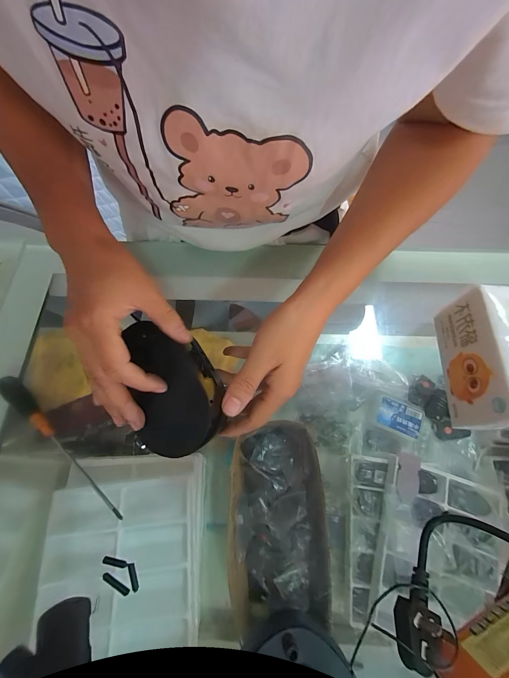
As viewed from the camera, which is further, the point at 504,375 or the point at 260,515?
the point at 260,515

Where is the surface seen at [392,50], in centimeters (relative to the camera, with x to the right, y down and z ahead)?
(6.2, -12.9, 12.3)

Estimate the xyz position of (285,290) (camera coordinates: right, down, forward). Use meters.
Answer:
(0.038, -0.060, 0.342)

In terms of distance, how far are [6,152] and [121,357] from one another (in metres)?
0.198

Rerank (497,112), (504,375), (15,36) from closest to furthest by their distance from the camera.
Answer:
1. (15,36)
2. (497,112)
3. (504,375)

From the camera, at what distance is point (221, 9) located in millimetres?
117

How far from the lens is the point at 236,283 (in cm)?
33.8

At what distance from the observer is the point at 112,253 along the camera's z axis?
0.710ft

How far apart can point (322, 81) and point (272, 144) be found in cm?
3.6

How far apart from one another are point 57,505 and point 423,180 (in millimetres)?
527

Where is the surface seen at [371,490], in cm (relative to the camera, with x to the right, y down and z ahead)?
(20.2, 26.3, 47.7)

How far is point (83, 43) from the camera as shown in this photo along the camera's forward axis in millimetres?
134

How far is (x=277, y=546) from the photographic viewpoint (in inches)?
17.42

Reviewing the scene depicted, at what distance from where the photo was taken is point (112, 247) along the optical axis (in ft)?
0.710

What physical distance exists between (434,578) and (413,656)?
293 millimetres

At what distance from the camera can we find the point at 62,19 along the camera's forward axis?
0.127 meters

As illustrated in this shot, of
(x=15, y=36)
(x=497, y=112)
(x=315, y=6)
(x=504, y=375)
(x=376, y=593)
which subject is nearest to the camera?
(x=315, y=6)

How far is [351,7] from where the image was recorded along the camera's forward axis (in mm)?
115

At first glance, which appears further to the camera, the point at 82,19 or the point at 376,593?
the point at 376,593

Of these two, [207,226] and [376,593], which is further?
[376,593]

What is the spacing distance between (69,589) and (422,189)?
1.813 feet

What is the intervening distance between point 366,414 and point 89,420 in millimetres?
537

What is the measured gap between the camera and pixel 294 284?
338mm
